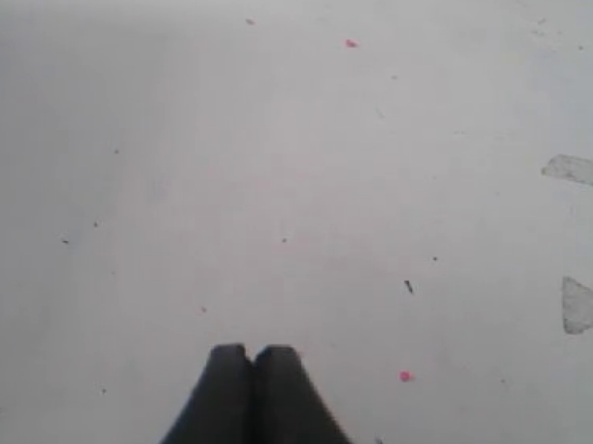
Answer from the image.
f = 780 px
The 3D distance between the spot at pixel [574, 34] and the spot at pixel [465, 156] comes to 0.165 meters.
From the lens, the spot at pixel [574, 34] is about 0.502 meters away.
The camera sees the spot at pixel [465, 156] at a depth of 0.393 meters.
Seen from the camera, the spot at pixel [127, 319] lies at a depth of 0.288 meters.
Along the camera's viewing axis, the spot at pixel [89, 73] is 0.400 meters out.
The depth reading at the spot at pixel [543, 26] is 0.505 meters.
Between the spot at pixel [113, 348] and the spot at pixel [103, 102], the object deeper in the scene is the spot at pixel [103, 102].
